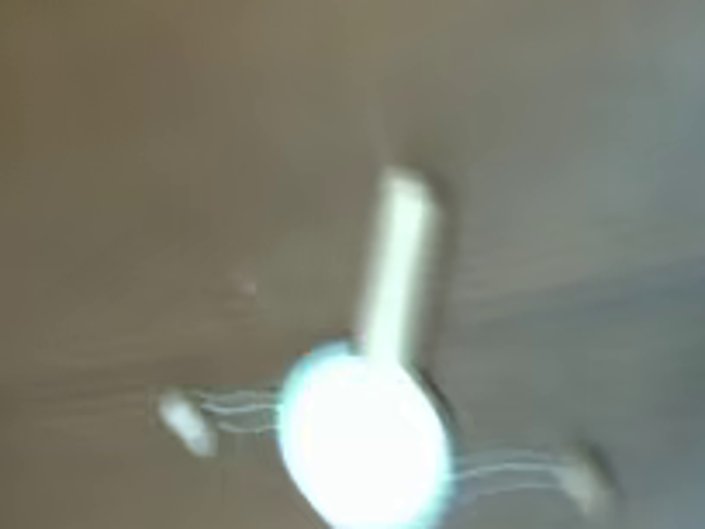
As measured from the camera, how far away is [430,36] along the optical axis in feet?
1.101

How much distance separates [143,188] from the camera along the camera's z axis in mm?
380

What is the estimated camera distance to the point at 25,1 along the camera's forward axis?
40.7 cm

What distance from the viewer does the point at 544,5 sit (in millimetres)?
320

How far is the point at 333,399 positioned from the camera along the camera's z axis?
34.1cm

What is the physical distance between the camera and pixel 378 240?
1.118 ft

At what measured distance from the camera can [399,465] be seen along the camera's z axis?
331mm

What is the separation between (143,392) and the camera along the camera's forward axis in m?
0.377

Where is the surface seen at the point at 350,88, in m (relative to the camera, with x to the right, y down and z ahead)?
(0.000, -0.055, 0.347)

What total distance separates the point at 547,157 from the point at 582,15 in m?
0.042

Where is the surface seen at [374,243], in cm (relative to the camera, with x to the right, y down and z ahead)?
(0.7, -0.7, 34.1)

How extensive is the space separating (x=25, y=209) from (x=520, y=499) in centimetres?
20.3

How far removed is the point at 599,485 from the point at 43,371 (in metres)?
0.197

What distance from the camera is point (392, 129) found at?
340mm

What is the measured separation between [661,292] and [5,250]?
0.764 ft

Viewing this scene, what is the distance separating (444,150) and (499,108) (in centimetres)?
2.1

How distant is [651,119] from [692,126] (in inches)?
0.45

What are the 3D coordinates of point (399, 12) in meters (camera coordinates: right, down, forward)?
(0.015, -0.078, 0.341)
